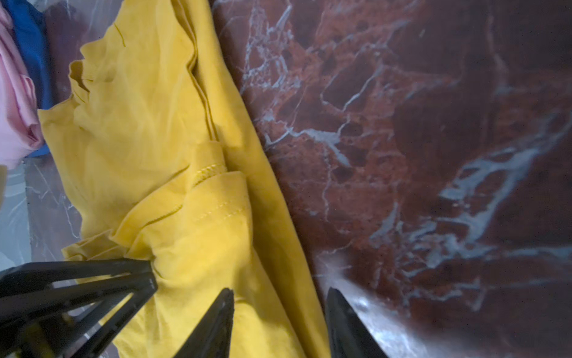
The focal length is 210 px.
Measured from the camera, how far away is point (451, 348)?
88 millimetres

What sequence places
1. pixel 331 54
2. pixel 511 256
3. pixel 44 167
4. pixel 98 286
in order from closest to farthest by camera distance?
pixel 511 256, pixel 331 54, pixel 98 286, pixel 44 167

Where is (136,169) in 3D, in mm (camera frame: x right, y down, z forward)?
(-126, -7, 168)

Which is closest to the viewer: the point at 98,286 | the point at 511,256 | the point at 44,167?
the point at 511,256

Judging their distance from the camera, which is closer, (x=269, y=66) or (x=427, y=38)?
(x=427, y=38)

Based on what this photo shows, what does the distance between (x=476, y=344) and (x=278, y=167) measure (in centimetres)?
11.2

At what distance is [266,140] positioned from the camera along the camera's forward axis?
125 millimetres

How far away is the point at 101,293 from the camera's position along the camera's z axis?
4.95 inches

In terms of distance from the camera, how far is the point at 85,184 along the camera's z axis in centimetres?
19.8

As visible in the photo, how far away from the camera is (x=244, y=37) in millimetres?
128

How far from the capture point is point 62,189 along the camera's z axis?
0.30 meters

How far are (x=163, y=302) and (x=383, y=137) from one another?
0.18 metres

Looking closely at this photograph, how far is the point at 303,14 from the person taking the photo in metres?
0.11

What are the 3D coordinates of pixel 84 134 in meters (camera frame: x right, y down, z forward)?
(-0.217, -0.045, 0.212)

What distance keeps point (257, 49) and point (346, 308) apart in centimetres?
13.4

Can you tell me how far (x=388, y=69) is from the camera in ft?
0.31

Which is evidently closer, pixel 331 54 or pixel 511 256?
pixel 511 256

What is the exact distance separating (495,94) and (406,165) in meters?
0.04

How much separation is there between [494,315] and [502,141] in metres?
0.06

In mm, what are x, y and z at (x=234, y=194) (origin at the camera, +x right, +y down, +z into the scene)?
(-27, 8, 105)

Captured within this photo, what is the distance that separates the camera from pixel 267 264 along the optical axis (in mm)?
119

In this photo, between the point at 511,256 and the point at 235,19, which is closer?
the point at 511,256
